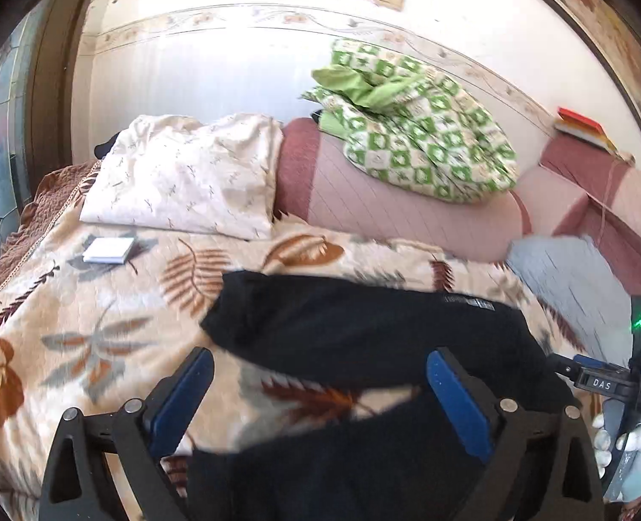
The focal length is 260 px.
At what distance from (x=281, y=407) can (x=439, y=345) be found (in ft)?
0.743

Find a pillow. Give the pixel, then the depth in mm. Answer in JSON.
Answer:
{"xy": [182, 178], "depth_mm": 391}

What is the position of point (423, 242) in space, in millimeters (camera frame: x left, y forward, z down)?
(-249, 598, -44)

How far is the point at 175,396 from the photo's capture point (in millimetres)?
68

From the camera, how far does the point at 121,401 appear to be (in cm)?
14.8

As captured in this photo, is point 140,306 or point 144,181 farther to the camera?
point 144,181

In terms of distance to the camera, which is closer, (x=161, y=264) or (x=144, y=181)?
(x=161, y=264)

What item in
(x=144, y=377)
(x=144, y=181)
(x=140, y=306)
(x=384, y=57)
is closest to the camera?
(x=144, y=377)

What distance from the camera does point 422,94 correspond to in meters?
0.406

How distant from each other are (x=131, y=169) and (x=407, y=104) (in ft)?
1.829

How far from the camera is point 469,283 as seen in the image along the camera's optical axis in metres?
0.493

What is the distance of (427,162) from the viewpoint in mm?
489

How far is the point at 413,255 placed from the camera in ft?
1.769

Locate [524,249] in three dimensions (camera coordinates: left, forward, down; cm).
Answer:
(-55.2, 55.1, -3.8)

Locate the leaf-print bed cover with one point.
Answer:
(88, 327)

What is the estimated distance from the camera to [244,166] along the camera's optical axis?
0.453 m

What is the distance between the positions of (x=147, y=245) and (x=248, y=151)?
0.274 m

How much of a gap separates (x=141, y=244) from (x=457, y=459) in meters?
0.519

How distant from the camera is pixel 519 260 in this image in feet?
1.839
